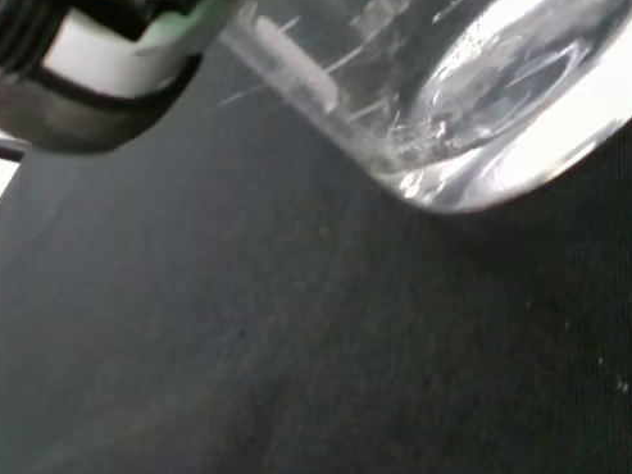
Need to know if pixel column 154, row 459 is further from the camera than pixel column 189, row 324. no
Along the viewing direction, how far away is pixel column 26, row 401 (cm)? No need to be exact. ~28 cm
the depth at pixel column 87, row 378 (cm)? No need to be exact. ~24 cm
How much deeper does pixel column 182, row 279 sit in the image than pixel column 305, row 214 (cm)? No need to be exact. ~4 cm
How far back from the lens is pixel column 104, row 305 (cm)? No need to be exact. ~27 cm
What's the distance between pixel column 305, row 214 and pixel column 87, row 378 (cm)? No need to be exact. ~10 cm
